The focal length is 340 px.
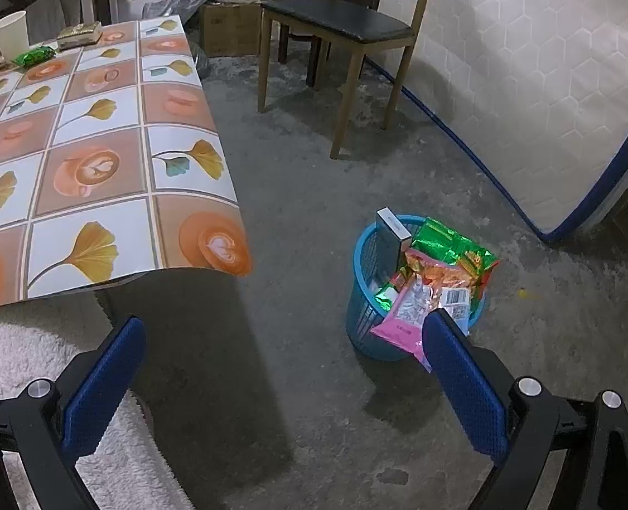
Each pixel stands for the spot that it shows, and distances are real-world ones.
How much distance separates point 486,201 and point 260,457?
1.010 metres

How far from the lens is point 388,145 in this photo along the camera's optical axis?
1144 millimetres

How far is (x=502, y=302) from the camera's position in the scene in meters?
0.822

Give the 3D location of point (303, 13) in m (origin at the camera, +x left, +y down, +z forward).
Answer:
(0.014, -0.672, 0.790)

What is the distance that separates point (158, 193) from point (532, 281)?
1.025 m

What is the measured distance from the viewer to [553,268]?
0.933 meters

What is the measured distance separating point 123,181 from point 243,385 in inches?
19.34

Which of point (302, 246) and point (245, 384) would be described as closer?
point (245, 384)

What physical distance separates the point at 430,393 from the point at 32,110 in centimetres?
82.7

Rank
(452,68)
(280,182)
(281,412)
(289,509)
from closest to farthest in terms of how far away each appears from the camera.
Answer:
(289,509)
(281,412)
(280,182)
(452,68)

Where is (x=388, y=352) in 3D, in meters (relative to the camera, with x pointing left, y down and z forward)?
(-0.146, 0.190, 0.640)

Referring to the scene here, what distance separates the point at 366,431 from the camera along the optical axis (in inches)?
23.36

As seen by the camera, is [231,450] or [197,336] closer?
[231,450]

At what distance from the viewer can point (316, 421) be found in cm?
59.5

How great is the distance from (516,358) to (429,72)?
3.808 feet

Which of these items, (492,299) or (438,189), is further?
(438,189)

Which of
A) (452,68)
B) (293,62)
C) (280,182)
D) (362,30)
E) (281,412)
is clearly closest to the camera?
(281,412)

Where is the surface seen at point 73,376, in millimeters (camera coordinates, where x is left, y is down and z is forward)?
(61, 34, 70)

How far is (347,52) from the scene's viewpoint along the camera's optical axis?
5.266ft

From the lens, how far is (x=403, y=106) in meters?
1.347

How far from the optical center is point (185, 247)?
0.211m

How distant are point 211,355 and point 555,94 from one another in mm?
1203

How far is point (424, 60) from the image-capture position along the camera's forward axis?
126.0 centimetres
